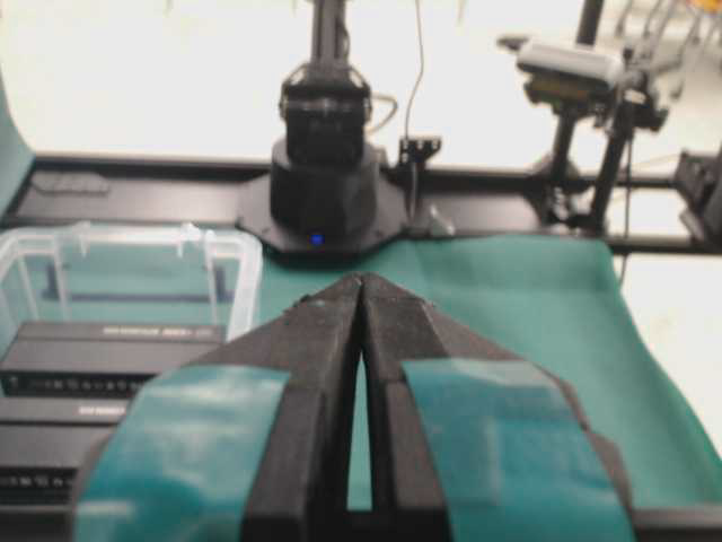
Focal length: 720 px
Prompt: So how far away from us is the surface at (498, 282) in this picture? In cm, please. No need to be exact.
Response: It's 70 centimeters away.

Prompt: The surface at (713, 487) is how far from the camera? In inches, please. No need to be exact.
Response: Roughly 20 inches.

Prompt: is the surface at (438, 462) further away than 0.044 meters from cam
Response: yes

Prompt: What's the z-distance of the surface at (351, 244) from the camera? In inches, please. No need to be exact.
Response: That's 27 inches.

